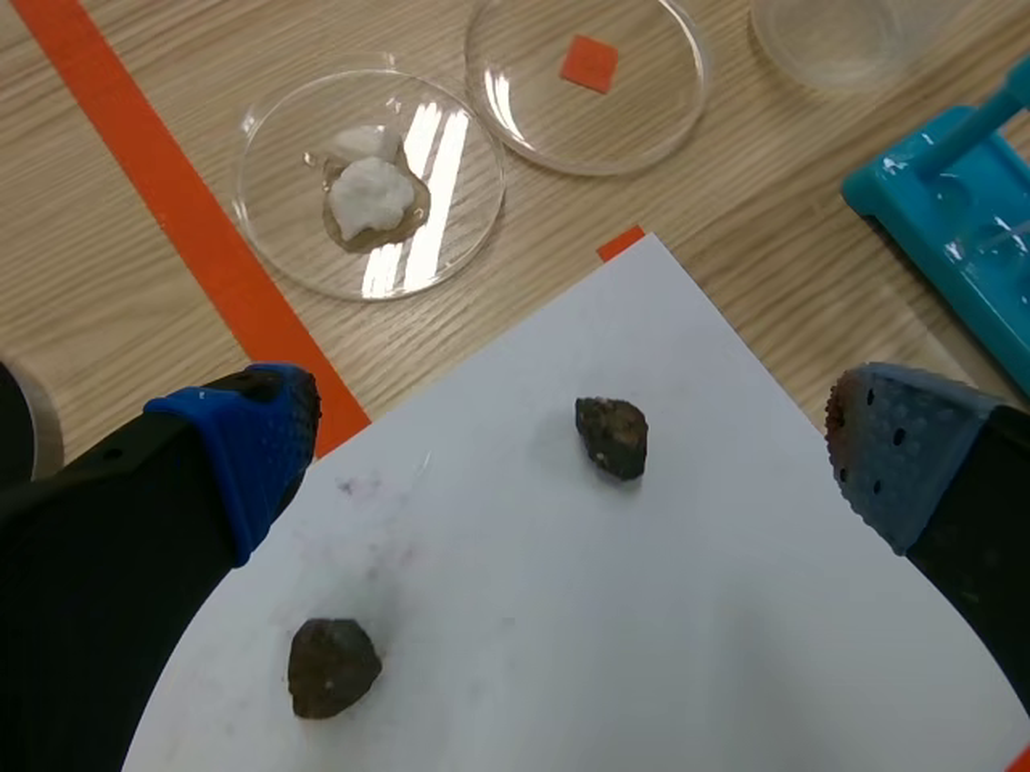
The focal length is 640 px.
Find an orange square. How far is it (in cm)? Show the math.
Position in the image: (591, 60)
Endpoints: (566, 55), (613, 71)
Size in the image = sqrt((613 - 566)^2 + (71 - 55)^2) = 50 px
Real size ≈ 1.9 cm
Depth = focal length * real size / size in the image = 640 * 1.9 / 50 = 24.3 cm
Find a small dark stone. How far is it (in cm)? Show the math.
Position in the image: (333, 668)
Endpoints: (334, 620), (334, 714)
Size in the image = 714 - 620 = 94 px
Real size ≈ 2.5 cm
Depth = focal length * real size / size in the image = 640 * 2.5 / 94 = 17.0 cm
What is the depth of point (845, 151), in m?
0.241
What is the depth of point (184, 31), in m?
0.230
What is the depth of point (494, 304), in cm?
21.4
